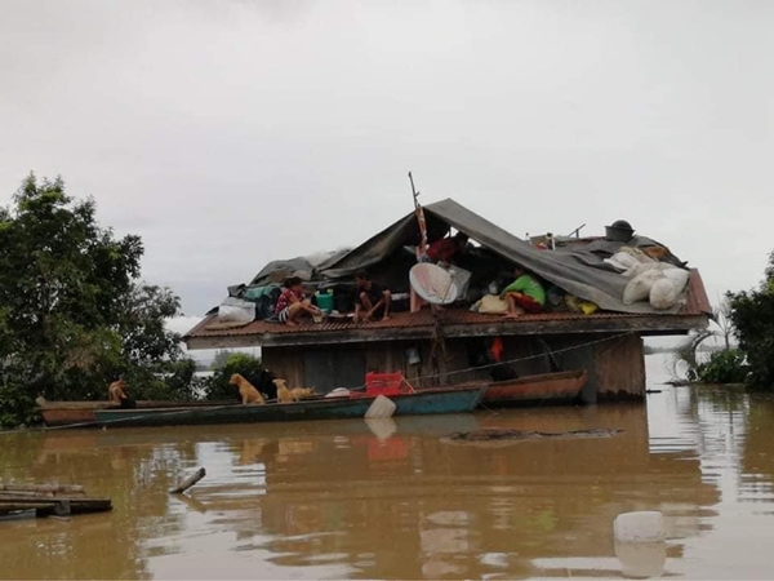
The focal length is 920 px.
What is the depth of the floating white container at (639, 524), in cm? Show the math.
Opposite edges: (613, 527), (665, 525)
True span: about 28.7 cm
Span in pixels = sqrt((665 - 613)^2 + (527 - 525)^2) = 52 px
Depth = focal length * true span / span in pixels = 920 * 28.7 / 52 = 507.8 cm
